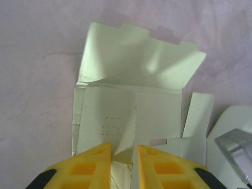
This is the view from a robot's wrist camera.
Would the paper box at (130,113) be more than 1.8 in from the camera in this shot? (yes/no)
Yes
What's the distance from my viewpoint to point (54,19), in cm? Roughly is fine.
9 cm
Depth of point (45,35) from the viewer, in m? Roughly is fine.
0.09 m
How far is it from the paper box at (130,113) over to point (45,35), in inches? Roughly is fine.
3 in
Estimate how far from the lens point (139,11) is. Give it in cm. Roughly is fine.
12 cm
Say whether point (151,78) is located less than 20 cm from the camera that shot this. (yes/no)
Yes
